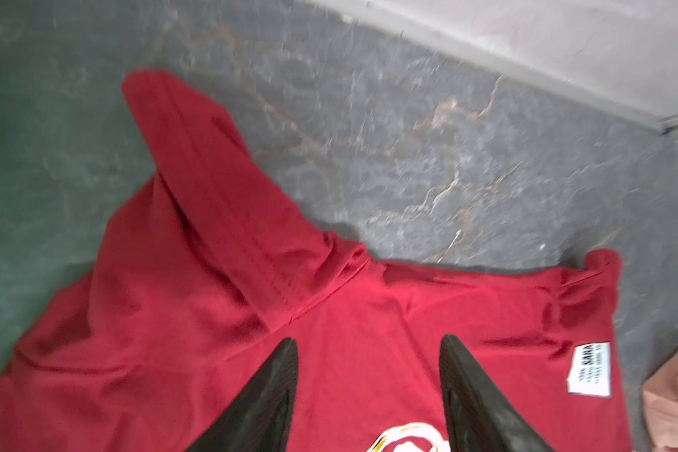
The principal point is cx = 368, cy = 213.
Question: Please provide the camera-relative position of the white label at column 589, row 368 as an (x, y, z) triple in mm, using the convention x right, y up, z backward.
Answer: [206, -143, -248]

